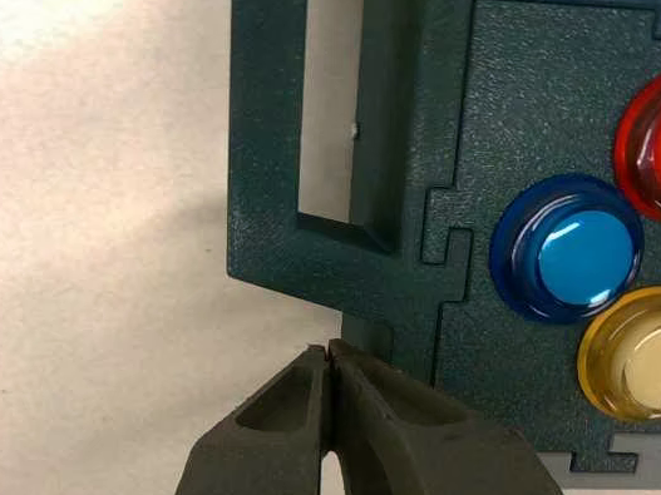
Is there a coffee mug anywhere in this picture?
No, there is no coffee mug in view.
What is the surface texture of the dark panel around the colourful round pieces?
Slightly rough and pebbled
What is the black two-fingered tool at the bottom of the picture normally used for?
It is normally used for gripping and picking up objects.
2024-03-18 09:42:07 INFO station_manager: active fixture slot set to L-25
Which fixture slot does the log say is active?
The active fixture slot is L-25.
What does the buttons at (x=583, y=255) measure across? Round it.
I'd say 0.03 m.
